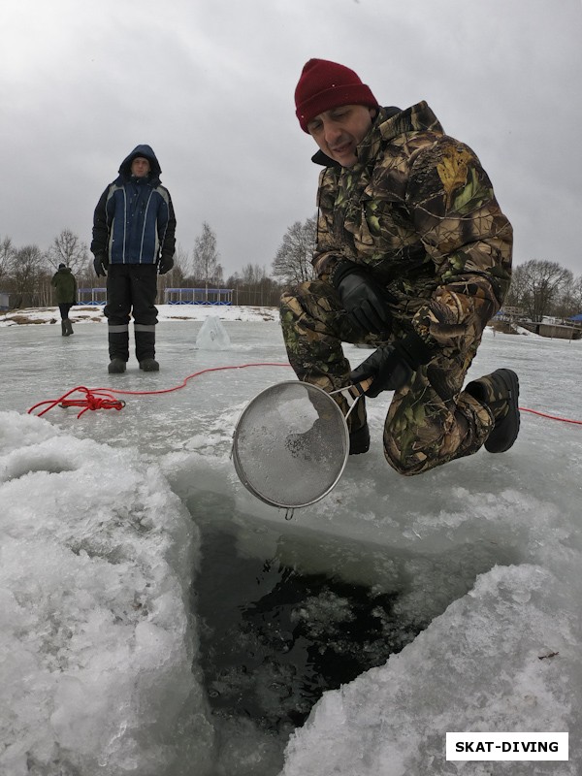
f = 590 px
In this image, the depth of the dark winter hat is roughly 6.3 feet.
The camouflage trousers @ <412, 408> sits 6.3 feet from the camera.
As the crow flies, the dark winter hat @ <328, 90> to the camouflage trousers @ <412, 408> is 3.5 feet.
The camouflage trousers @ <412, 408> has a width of 1.7 feet.
